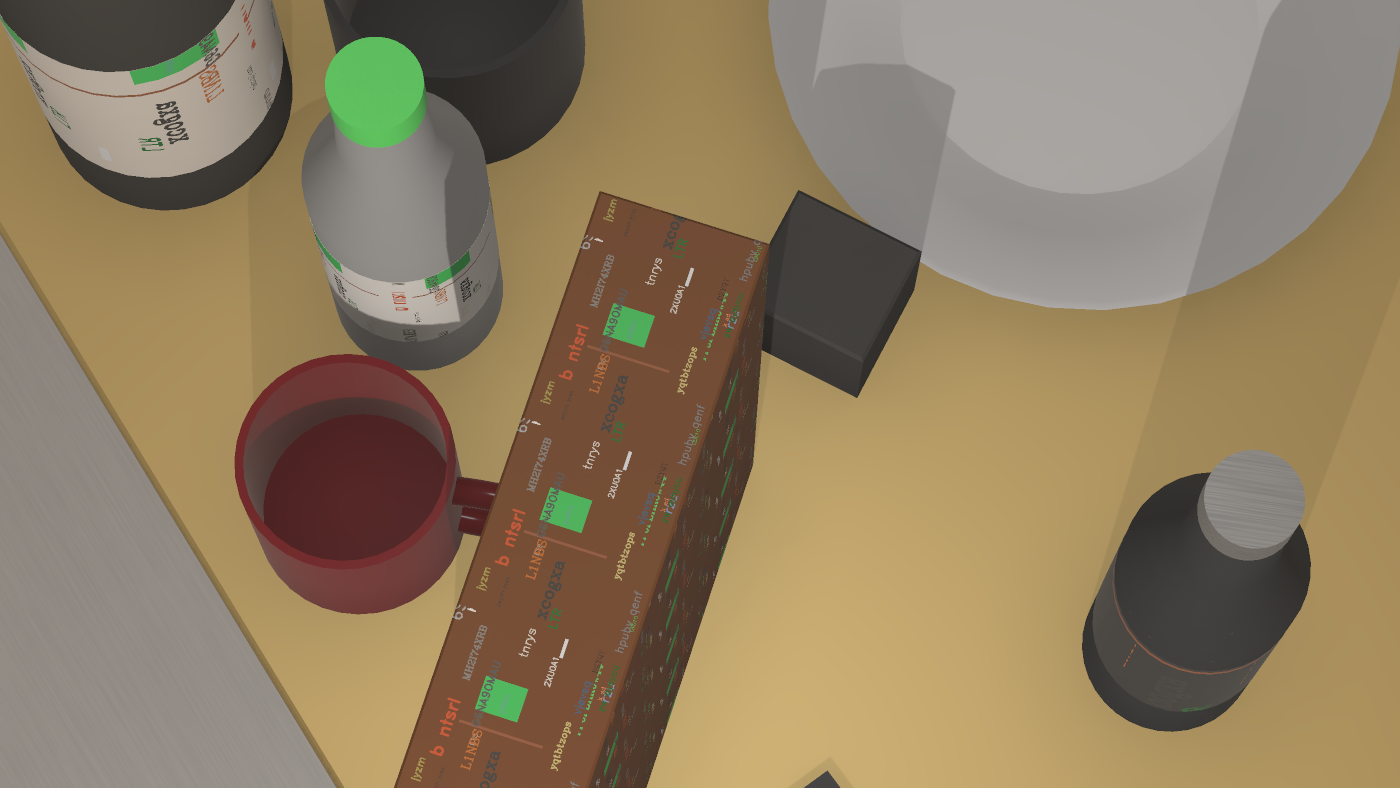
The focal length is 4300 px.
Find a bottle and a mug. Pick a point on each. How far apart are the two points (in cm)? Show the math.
Bottle: pixel (402, 211), depth ≈ 136.2 cm
Mug: pixel (355, 483), depth ≈ 150.4 cm
Gap across the image ≈ 9.3 cm
Depth gap = 150.4 - 136.2 = 14.2 cm
Total distance = √(gap across the image² + depth gap²) = √(9.3² + 14.2²) = 17.0 cm
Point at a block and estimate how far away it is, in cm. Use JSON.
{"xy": [834, 292], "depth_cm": 147.2}
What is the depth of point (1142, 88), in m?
1.54
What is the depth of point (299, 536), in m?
1.50
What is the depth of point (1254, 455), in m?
1.27
